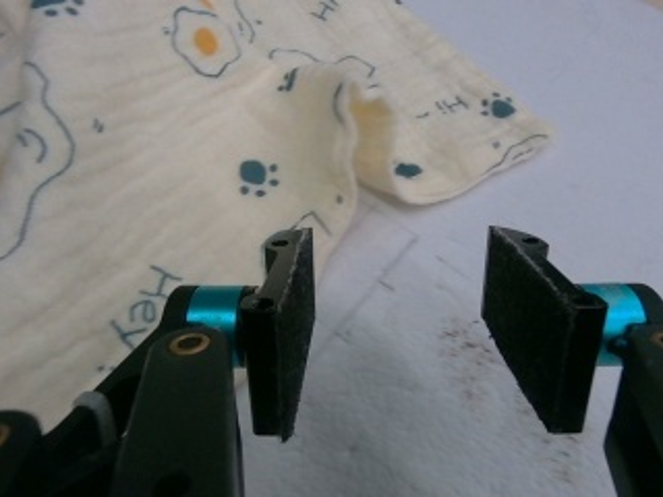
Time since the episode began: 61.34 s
[request] The cloth at (123, 177) is less than 0.2 meters from camera, true? Write 1 for yes and 0 for no.
[reply] 1
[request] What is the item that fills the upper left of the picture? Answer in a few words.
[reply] A cream patterned cloth
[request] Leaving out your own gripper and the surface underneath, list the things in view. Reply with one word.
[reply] Cloth
[request] I want the one farther from the camera, the spot at (587, 123) or the spot at (129, 384).
[reply] The spot at (587, 123).
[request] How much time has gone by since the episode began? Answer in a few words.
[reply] 61.34 s
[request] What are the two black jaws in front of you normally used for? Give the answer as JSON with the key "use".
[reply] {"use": "gripping and holding objects"}
[request] What is the distance between the camera and the spot at (630, 191)?
[reply] 0.183 meters.
[request] Looking at this photo, what's the depth of the spot at (649, 270)?
[reply] 0.160 meters.
